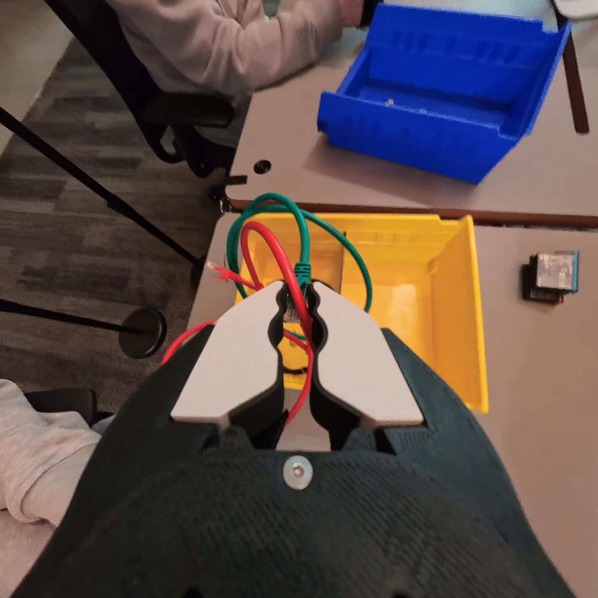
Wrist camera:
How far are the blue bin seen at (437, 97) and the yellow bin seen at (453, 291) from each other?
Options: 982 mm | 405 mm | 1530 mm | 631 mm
405 mm

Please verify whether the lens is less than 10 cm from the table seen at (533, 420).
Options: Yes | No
No

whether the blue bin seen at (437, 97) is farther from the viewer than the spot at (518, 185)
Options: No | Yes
Yes

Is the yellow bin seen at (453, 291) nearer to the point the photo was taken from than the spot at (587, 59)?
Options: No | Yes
Yes

